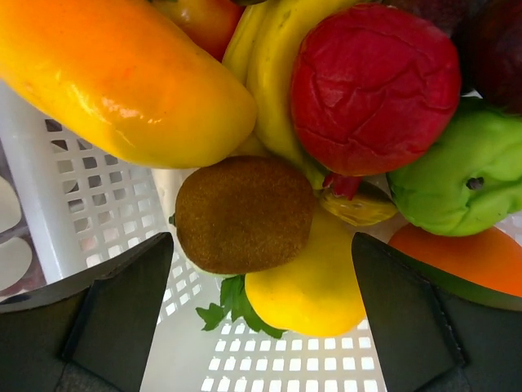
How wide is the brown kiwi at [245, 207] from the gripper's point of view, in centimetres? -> 6.2 cm or so.
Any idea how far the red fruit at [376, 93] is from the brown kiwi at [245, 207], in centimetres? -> Looks like 6.6 cm.
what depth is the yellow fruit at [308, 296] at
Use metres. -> It's about 0.164 m away.
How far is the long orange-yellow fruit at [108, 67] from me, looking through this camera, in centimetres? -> Roughly 10.9 cm.
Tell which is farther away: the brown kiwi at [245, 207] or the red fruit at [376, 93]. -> I'd go with the brown kiwi.
